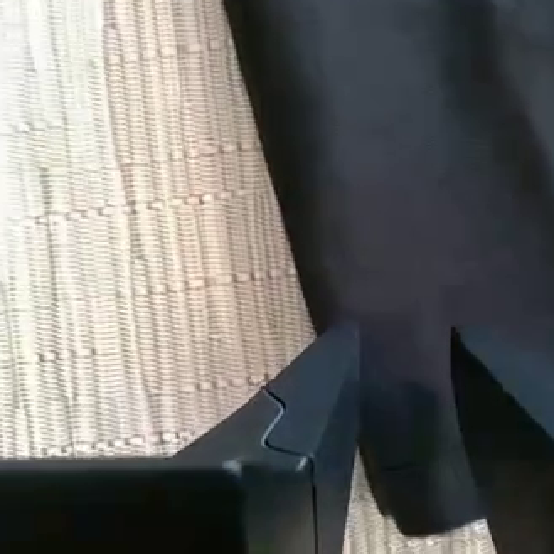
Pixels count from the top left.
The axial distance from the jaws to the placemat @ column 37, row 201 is 0.029 m.
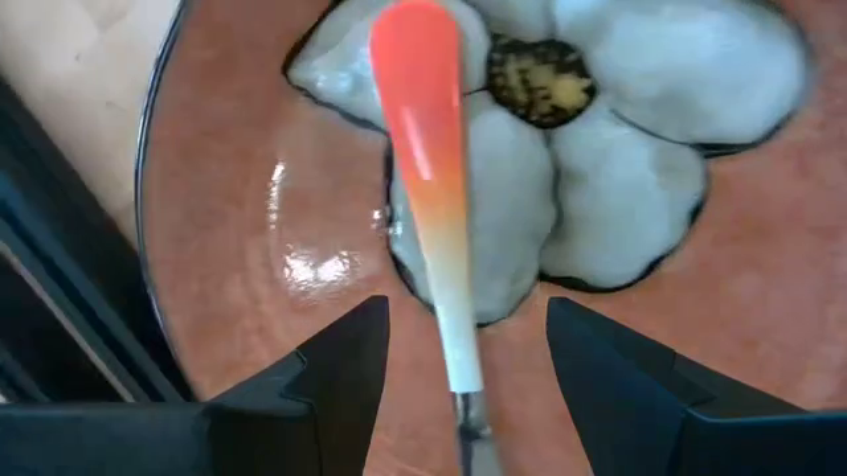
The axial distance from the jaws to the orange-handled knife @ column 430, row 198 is 0.014 m.
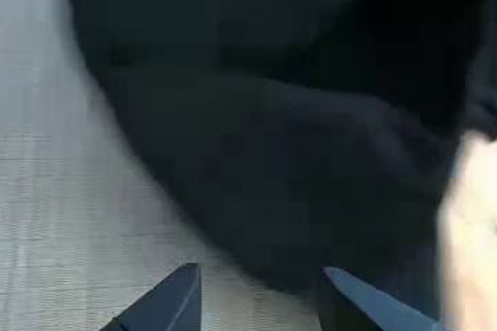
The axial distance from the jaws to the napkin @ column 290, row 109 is 0.137 m.
